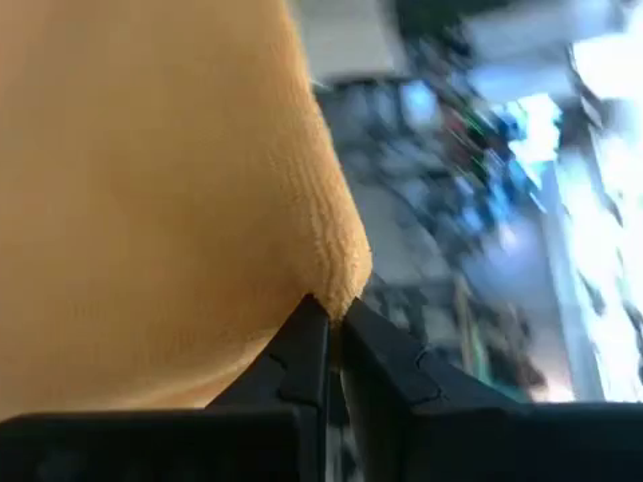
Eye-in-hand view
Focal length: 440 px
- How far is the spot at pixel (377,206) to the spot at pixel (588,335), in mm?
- Around 1854 millimeters, point to point.
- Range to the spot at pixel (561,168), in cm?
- Somewhere near 357.4 centimeters.
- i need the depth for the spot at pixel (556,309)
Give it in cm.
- It's 333.7 centimeters away.
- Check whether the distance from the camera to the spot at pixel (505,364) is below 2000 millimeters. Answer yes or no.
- no
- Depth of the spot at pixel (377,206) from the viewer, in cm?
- 378.0 centimeters or so.
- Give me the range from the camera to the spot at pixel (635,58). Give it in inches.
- Around 137.5 inches.
